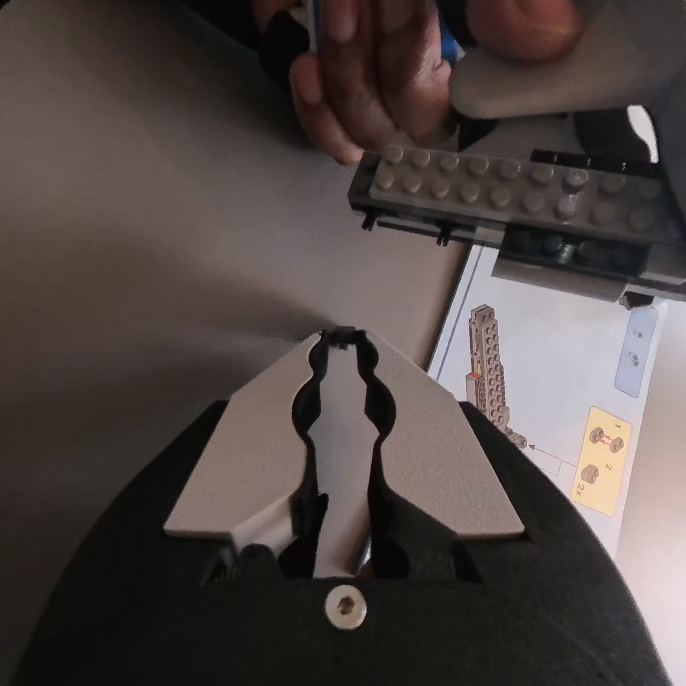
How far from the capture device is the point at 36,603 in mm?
113

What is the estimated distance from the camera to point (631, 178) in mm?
88

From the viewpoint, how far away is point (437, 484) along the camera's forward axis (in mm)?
71

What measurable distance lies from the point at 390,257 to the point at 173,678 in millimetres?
162

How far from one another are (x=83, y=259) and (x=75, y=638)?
5.30 inches

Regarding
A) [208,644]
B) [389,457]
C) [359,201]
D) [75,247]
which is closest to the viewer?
[208,644]

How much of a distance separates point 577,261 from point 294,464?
0.283ft

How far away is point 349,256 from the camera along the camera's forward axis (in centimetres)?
16.8

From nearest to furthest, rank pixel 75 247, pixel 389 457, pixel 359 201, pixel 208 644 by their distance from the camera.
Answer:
pixel 208 644 → pixel 389 457 → pixel 359 201 → pixel 75 247

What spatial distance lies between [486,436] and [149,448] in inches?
4.73

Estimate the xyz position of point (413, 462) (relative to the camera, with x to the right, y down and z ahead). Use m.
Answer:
(0.016, 0.027, 0.077)

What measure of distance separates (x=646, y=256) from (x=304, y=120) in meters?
0.13

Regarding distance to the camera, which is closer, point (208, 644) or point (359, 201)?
point (208, 644)

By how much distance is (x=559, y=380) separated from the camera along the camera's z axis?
7.04 inches

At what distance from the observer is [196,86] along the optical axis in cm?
16.7

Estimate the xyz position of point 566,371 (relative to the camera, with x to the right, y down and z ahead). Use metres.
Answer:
(0.118, 0.016, 0.181)

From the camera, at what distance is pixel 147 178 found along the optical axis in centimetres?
15.3

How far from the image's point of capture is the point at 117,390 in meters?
0.13

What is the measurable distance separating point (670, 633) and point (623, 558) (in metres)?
0.05

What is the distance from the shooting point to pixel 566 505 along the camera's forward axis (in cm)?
6.7

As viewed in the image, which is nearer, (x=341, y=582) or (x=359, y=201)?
(x=341, y=582)

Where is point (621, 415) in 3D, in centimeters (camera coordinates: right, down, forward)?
(15.1, 4.0, 18.4)

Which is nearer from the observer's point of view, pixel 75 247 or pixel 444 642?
pixel 444 642
